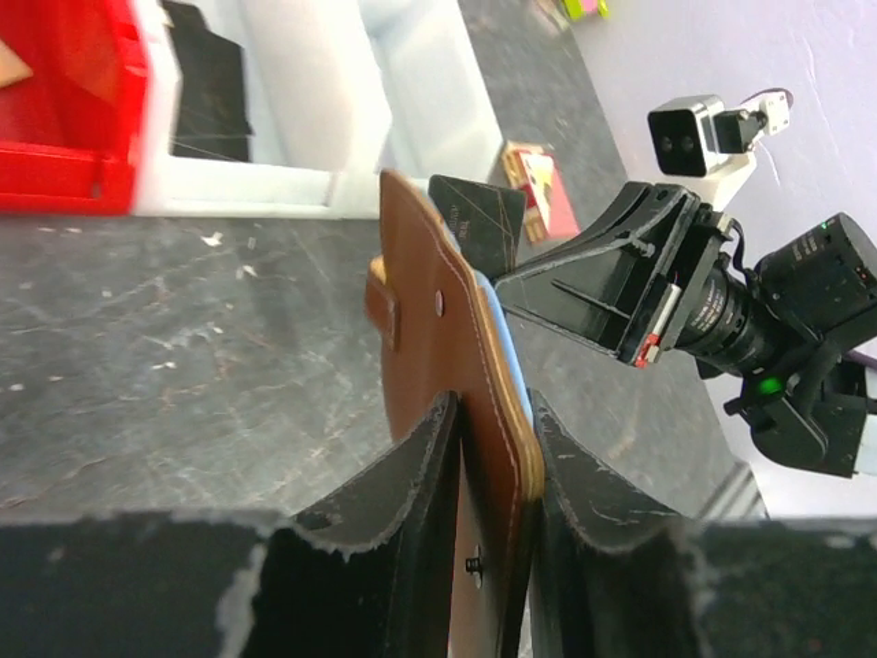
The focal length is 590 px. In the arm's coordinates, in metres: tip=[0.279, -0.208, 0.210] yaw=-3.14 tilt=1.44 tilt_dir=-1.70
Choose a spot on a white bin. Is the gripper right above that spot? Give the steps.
White bin: pixel (369, 102)
Spot straight below the gripper: (185, 517)
Offset right in the image ≈ 0.016 m
Offset up in the image ≈ 0.219 m
Image right, in the arm's axes = (cos(yaw), sin(yaw)) = (cos(-3.14), sin(-3.14)) = (-1.000, -0.002)
Image up, in the arm's axes = (-sin(yaw), cos(yaw)) = (0.002, -1.000)
Move = offset right * image right + offset up * image up = 0.016 * (-1.000, -0.002) + 0.219 * (0.002, -1.000) = (-0.016, -0.219) m
New position = tip + move = (0.279, -0.208) + (-0.016, -0.219) = (0.263, -0.427) m
Distance to move = sqrt((-0.016)^2 + (-0.219)^2) = 0.220 m
Lined up (within 0.02 m)? 0.220 >= 0.02, so no
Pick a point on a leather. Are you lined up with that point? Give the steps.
Leather: pixel (429, 307)
Spot straight below the gripper: (185, 517)
Offset right in the image ≈ -0.011 m, ignoring height (the point only appears right of the landing spot because of the viewpoint)
Offset up in the image ≈ 0.029 m
Image right, in the arm's axes = (cos(yaw), sin(yaw)) = (cos(-3.14), sin(-3.14)) = (-1.000, -0.002)
Image up, in the arm's axes = (-sin(yaw), cos(yaw)) = (0.002, -1.000)
Move = offset right * image right + offset up * image up = -0.011 * (-1.000, -0.002) + 0.029 * (0.002, -1.000) = (0.011, -0.029) m
New position = tip + move = (0.279, -0.208) + (0.011, -0.029) = (0.290, -0.237) m
Distance to move = sqrt(0.011^2 + (-0.029)^2) = 0.031 m
Lined up (within 0.02 m)? 0.031 >= 0.02, so no
